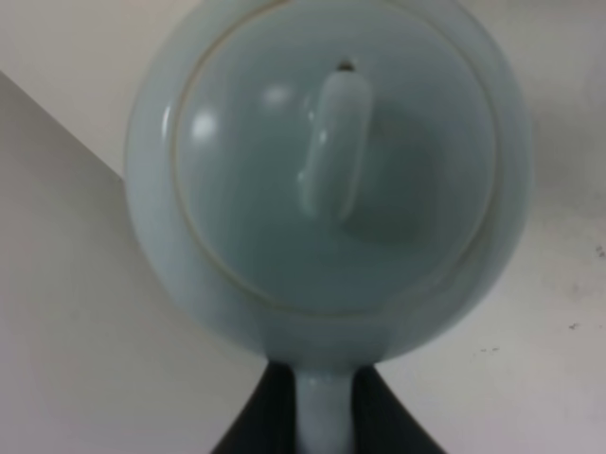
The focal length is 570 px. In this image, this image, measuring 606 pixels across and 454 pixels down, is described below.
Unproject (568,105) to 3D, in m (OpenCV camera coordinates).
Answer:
(0.082, -0.037, 0.180)

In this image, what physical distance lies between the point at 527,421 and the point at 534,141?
170mm

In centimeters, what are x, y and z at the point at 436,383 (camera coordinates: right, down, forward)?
(7.4, 8.7, 31.9)

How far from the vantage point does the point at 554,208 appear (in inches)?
8.16

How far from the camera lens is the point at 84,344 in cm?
37.8

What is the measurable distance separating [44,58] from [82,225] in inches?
4.50

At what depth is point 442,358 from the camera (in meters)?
0.301

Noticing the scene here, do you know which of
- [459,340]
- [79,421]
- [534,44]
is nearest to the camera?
[534,44]

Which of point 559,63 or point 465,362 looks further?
point 465,362

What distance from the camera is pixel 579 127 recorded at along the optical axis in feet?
0.600

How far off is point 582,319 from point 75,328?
11.79 inches

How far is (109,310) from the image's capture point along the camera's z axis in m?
0.384

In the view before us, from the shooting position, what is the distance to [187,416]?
15.10 inches

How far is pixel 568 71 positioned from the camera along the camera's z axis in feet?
0.567

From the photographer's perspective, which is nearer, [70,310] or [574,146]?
[574,146]

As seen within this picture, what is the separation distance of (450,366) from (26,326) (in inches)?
10.32

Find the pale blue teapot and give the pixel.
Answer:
(332, 161)

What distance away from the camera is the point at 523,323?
0.254 metres
